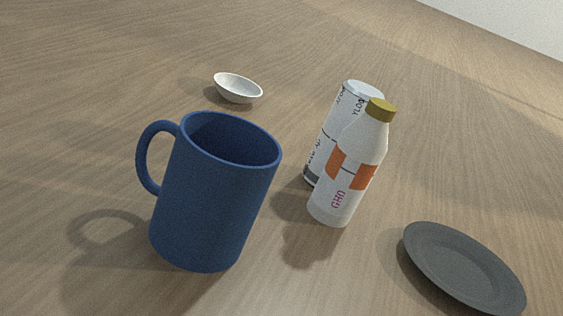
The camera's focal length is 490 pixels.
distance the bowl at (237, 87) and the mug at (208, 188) 429mm
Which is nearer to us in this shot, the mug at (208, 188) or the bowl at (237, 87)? the mug
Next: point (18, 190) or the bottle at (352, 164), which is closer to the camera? point (18, 190)
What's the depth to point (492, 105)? 1361mm
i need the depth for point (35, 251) 364mm
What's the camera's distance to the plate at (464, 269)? 566mm
